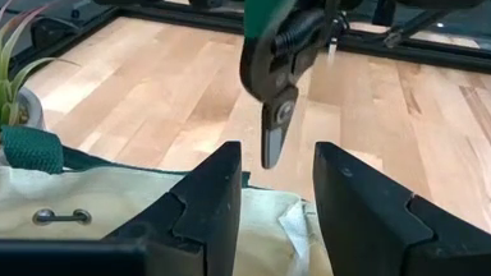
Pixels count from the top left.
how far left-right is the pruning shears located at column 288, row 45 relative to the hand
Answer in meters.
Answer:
0.006 metres right
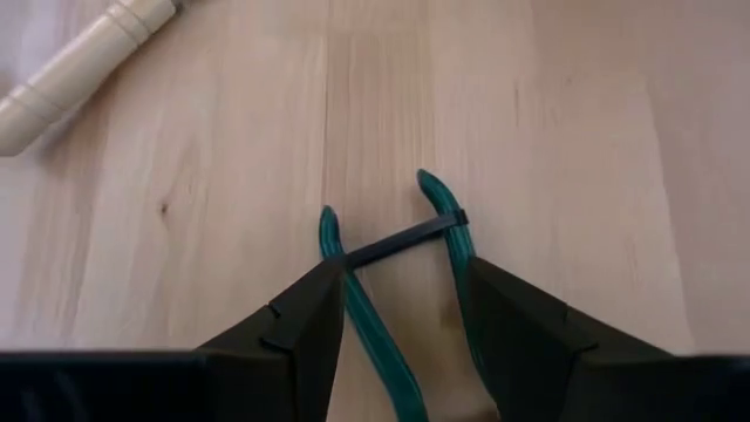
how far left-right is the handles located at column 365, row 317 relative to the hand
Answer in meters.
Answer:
0.014 metres left
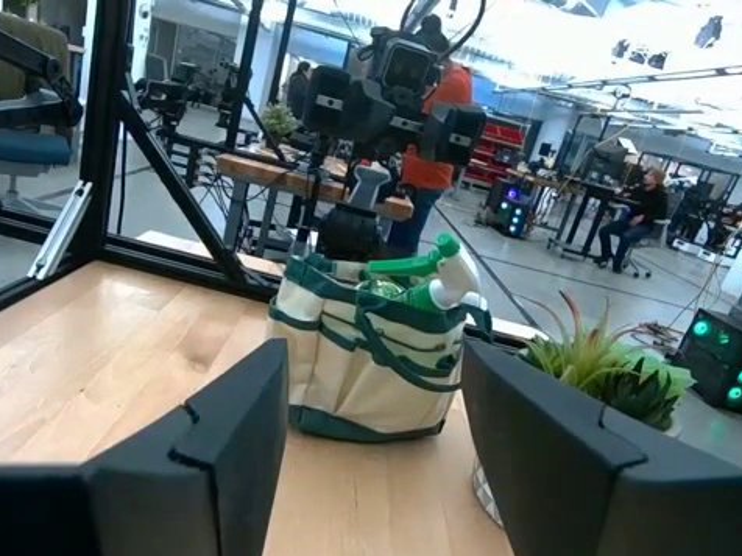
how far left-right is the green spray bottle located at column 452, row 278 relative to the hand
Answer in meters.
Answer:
0.081 metres right
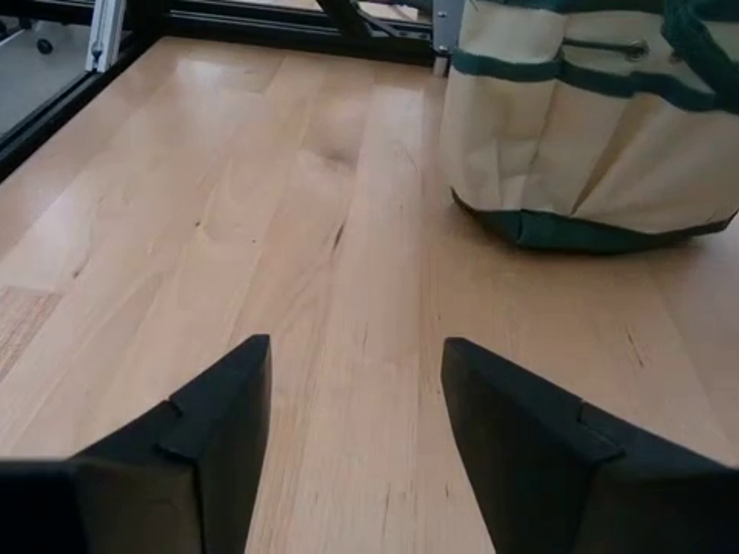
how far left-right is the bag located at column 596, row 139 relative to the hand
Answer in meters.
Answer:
0.133 metres right
